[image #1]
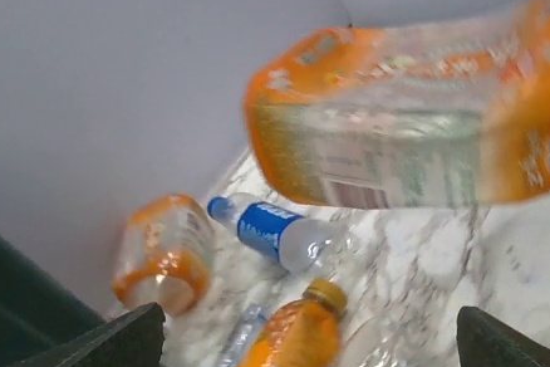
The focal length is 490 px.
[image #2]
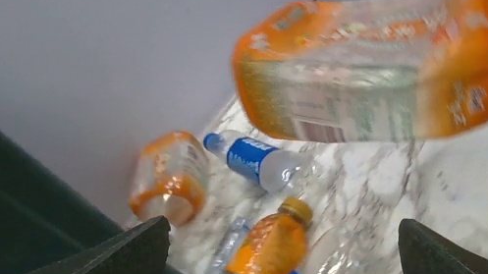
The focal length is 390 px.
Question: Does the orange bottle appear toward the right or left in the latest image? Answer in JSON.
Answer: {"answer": "left"}

